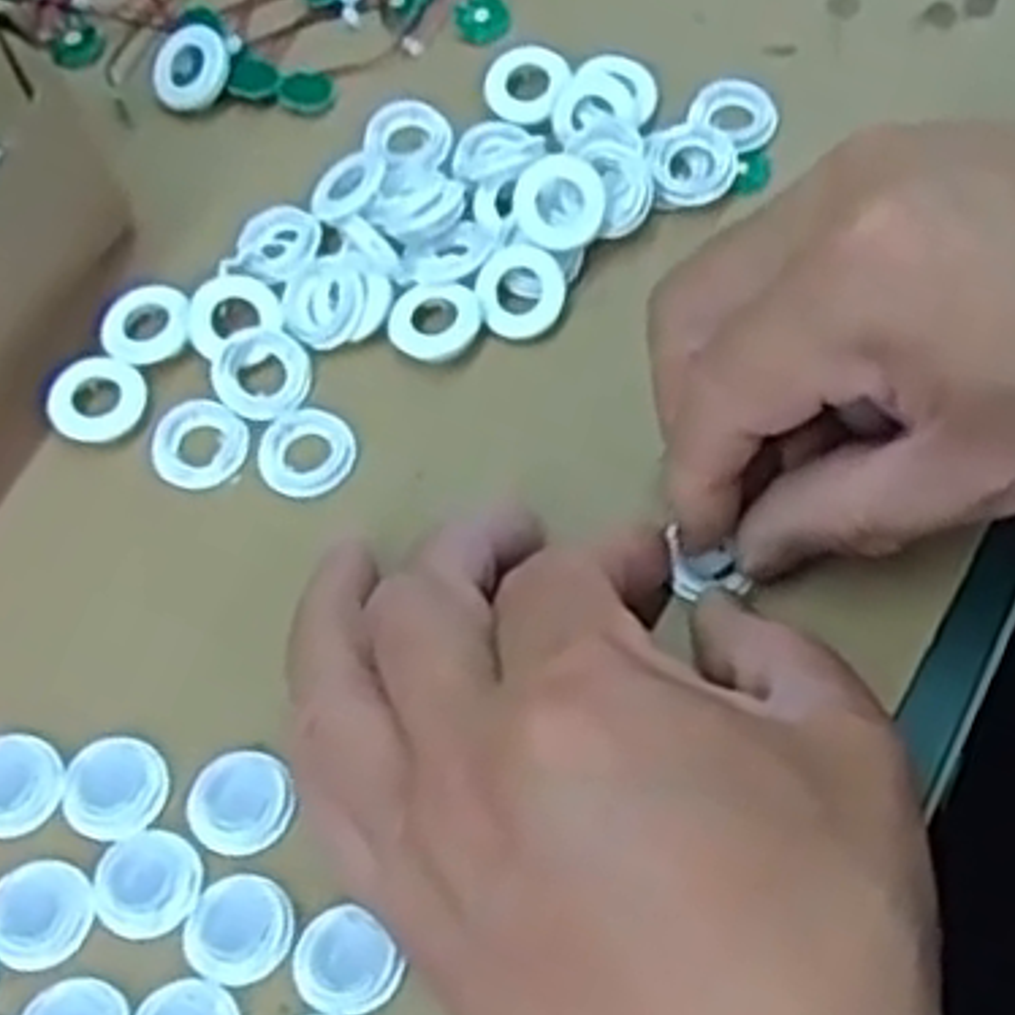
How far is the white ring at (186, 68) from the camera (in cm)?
42.4
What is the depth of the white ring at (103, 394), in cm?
38.6
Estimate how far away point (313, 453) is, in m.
0.379
